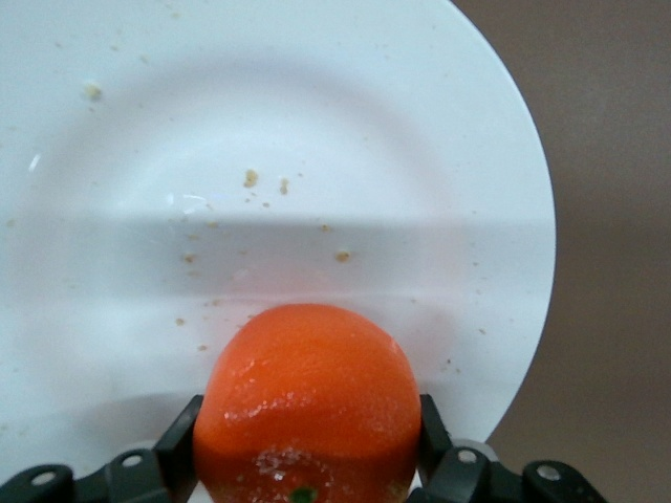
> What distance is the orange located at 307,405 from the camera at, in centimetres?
approximately 11.6 centimetres
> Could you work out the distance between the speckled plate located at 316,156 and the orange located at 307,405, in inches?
approximately 3.5 inches
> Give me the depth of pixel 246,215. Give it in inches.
approximately 6.0 inches
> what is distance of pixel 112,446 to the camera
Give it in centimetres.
approximately 16.4 centimetres
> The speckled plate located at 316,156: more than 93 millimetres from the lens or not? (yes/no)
yes
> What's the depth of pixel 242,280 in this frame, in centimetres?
approximately 16.0 centimetres
